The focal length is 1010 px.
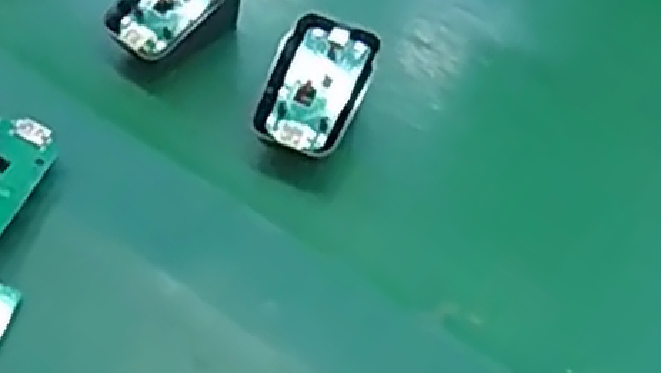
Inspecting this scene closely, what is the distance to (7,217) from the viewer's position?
416mm

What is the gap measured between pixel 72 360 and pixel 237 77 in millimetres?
187

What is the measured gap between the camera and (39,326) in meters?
0.399

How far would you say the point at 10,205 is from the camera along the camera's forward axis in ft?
1.377

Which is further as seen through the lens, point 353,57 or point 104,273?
point 353,57

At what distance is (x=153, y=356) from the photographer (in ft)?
1.302

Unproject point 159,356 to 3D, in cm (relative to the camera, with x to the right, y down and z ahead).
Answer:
(-6.8, 6.8, 39.7)

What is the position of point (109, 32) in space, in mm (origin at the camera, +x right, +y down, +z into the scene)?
(-110, -76, 496)

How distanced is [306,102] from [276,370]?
0.132 metres

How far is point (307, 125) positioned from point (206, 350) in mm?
118

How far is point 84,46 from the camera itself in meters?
0.513

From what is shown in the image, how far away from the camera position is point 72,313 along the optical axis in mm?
403

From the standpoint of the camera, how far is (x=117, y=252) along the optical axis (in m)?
0.425

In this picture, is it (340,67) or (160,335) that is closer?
(160,335)

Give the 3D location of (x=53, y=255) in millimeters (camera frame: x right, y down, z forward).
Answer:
(-117, 29, 419)

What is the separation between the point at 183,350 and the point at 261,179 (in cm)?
11.1

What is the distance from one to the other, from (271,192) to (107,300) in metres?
0.104

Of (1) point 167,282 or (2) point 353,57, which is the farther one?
(2) point 353,57

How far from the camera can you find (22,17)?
52.5cm

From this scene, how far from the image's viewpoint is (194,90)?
1.672 feet

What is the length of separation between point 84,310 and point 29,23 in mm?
187
